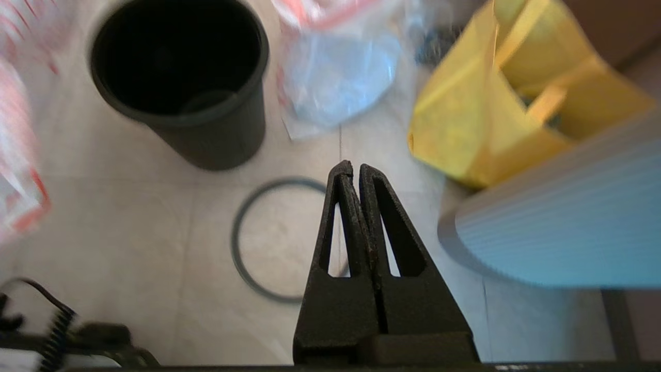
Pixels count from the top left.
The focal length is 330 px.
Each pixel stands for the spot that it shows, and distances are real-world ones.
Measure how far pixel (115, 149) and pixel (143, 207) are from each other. Around 5.8 inches.
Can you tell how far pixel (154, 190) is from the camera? Roughly 27.1 inches.
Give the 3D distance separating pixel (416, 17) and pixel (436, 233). Roughly 19.5 inches.
